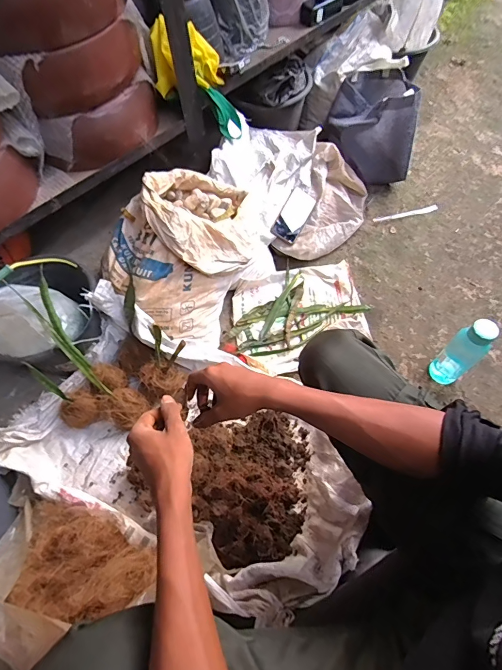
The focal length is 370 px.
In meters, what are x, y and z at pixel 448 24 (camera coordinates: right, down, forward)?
(0.839, -1.315, 1.575)

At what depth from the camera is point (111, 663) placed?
30.4cm

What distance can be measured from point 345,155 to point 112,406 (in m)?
1.009

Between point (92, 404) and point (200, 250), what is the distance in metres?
0.421

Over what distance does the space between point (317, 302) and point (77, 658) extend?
34.25 inches

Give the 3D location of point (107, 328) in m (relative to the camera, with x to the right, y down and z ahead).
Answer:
(-0.350, -0.015, 0.908)

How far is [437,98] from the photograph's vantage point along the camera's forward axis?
4.534 feet

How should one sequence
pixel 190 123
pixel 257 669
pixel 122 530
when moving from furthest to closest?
1. pixel 190 123
2. pixel 122 530
3. pixel 257 669

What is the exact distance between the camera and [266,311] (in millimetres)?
1012

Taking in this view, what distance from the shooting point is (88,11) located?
681 millimetres

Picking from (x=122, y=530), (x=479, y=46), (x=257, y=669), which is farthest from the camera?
(x=479, y=46)

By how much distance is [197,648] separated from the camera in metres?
0.290

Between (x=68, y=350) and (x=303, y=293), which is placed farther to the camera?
(x=303, y=293)

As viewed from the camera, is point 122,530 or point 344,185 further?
point 344,185

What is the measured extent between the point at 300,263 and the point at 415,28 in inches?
35.50

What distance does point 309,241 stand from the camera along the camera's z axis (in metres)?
1.030

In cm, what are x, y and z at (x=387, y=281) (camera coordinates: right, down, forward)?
(38.1, -14.9, 103.4)

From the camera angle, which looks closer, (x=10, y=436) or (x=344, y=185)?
(x=10, y=436)

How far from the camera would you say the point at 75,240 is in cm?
117.5

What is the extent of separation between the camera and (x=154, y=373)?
85.4cm

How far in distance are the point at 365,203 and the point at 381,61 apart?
17.21 inches

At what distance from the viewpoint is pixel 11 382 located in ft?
3.182

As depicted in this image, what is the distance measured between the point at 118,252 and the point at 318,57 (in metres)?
0.912
